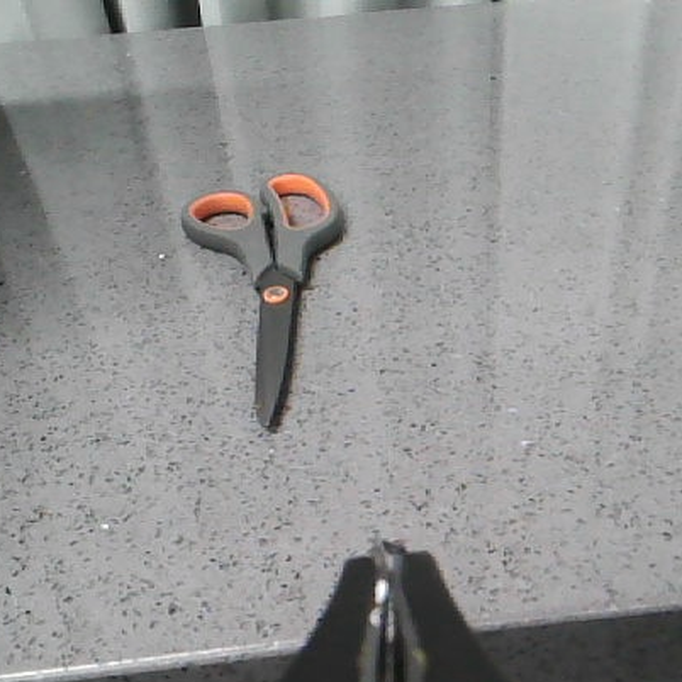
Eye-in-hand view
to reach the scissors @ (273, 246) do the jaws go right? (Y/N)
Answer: N
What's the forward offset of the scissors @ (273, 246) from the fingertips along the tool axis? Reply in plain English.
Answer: Along where the gripper points, the separation between its tips and the scissors @ (273, 246) is 12.0 inches.
